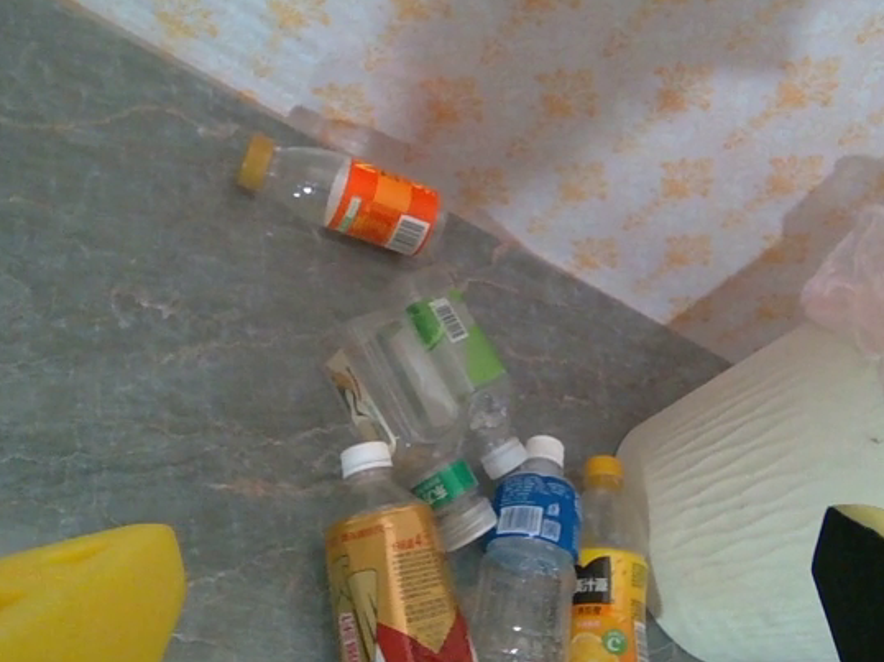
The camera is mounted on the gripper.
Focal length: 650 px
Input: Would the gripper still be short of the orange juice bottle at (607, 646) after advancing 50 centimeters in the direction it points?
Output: No
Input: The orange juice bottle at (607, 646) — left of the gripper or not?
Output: No
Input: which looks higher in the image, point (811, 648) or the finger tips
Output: The finger tips
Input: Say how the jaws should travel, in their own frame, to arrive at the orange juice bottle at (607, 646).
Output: Right 7.1 centimeters; down 30.3 centimeters; forward 20.4 centimeters
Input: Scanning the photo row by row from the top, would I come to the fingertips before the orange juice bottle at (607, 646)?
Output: Yes
